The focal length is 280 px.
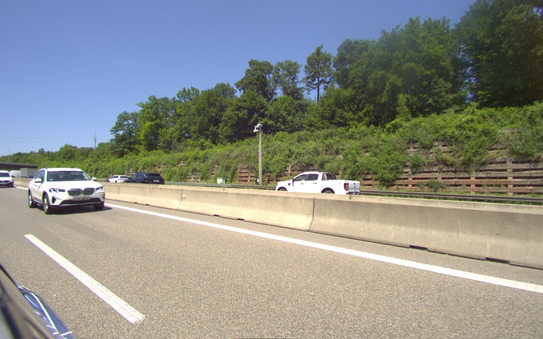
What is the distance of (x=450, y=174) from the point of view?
80.4ft

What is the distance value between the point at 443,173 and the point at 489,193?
3.55 meters

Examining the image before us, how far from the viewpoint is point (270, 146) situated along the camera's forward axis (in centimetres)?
3985

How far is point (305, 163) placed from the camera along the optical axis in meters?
34.3

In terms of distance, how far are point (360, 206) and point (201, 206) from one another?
577 centimetres

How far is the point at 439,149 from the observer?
25.6 metres

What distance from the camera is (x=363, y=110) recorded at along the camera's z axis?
4991 cm

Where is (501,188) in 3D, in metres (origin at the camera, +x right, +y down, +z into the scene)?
(18.29, 1.55, 22.06)

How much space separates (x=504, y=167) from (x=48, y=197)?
2950 centimetres

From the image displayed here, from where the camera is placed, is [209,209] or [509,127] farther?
[509,127]

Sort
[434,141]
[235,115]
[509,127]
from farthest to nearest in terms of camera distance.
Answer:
[235,115]
[434,141]
[509,127]

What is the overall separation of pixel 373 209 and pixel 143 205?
10.2 meters

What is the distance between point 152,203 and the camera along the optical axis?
1214 centimetres

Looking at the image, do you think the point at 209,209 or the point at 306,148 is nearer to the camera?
the point at 209,209

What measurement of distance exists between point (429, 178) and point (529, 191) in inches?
267

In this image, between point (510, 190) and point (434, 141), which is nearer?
point (510, 190)

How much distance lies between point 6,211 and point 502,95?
50.9 meters

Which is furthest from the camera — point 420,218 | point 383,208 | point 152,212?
point 152,212

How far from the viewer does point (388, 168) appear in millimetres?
27728

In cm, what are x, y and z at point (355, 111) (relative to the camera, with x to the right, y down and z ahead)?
(1727, -1085, 5530)

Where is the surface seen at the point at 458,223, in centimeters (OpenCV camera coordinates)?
(336, 93, 496)

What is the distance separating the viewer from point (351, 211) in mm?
6270

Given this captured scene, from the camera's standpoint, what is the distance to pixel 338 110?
49.8 m
